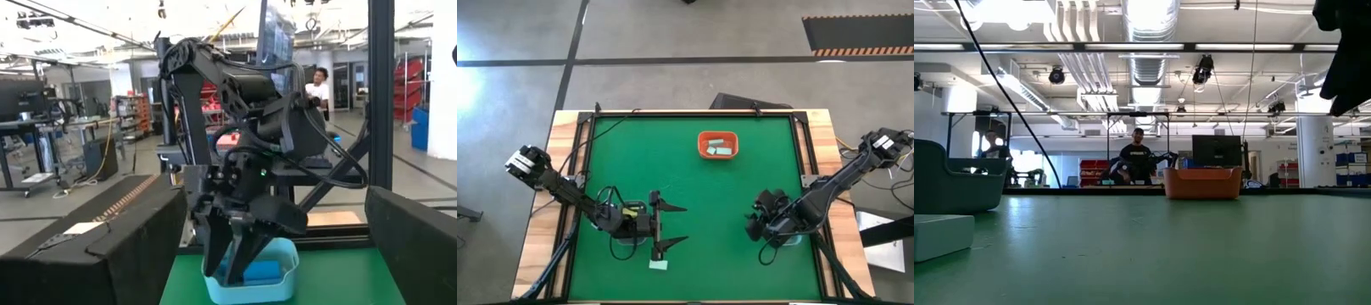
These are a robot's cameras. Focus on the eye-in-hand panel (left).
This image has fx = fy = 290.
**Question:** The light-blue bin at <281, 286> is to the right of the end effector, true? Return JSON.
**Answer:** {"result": true}

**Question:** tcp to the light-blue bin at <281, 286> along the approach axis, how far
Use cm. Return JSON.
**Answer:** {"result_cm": 24.4}

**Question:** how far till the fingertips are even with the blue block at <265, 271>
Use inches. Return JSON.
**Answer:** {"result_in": 11.2}

